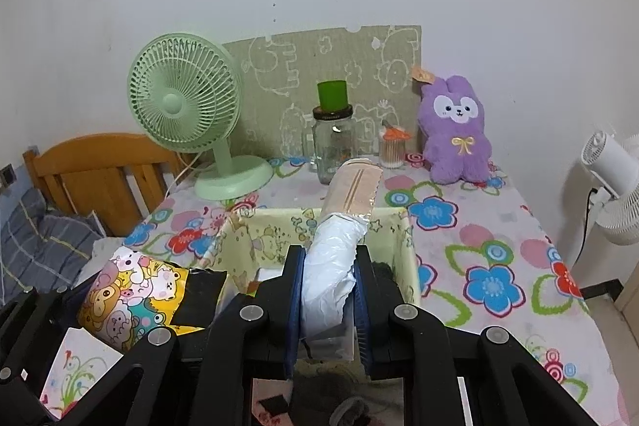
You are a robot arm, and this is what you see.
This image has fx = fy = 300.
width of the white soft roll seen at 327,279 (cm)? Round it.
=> 2 cm
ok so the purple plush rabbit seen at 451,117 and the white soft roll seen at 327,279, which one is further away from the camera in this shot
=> The purple plush rabbit
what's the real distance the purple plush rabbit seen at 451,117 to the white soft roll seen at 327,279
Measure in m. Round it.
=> 0.49 m
